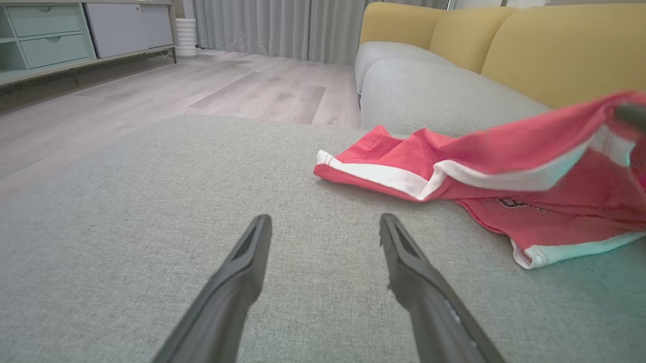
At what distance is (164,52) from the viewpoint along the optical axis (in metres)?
2.72

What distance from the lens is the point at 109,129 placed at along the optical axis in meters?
1.23

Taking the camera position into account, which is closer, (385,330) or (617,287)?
(385,330)

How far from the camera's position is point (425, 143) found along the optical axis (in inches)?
11.18

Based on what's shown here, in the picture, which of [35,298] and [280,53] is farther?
[280,53]

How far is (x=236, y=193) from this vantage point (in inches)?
9.79

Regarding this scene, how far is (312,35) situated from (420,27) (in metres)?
1.38

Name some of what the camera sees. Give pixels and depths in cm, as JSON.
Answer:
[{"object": "wood floor", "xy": [134, 94], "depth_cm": 168.7}]

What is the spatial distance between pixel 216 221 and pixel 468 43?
1944 mm

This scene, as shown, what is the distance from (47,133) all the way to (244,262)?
1.60 m

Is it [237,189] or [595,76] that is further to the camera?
[595,76]

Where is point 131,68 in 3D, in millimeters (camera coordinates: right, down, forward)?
(-1584, -941, 2283)

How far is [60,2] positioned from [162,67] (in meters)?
0.95

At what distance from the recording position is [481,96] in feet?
2.55

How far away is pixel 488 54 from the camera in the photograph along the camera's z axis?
1.43 meters

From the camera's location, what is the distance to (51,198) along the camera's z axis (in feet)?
0.79

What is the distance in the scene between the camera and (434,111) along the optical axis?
2.134 ft

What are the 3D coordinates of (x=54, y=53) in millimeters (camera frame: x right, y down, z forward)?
(-1475, -708, 1473)
